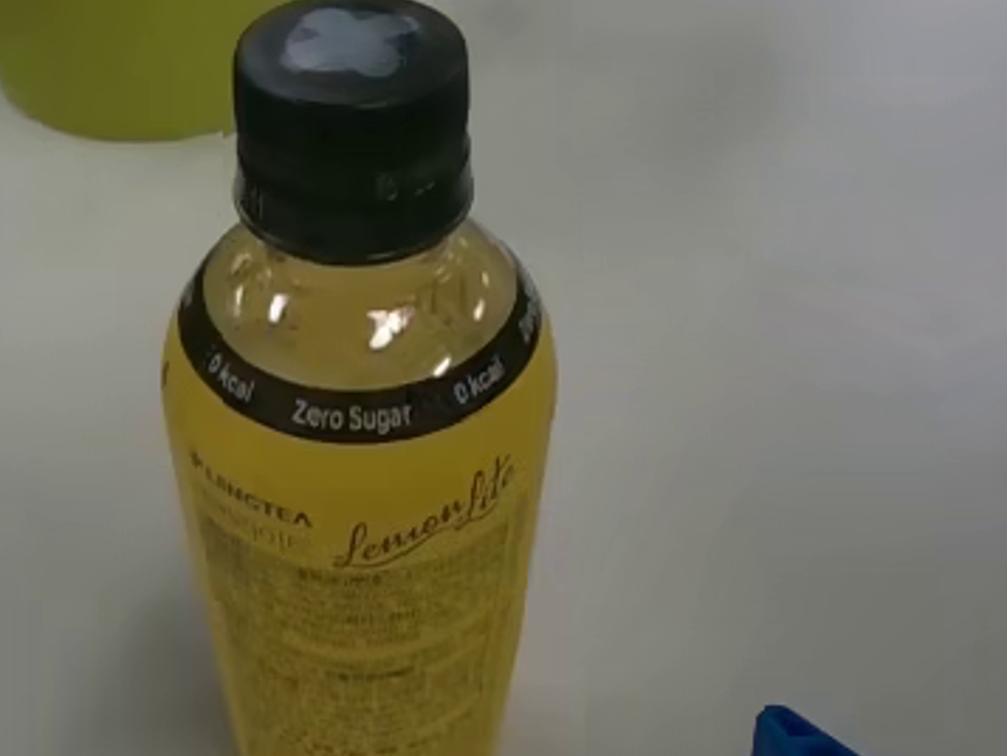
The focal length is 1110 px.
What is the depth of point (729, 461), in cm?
35.7
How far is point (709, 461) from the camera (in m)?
0.358
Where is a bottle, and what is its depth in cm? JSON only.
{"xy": [362, 447], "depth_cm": 15.2}
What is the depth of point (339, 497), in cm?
15.6
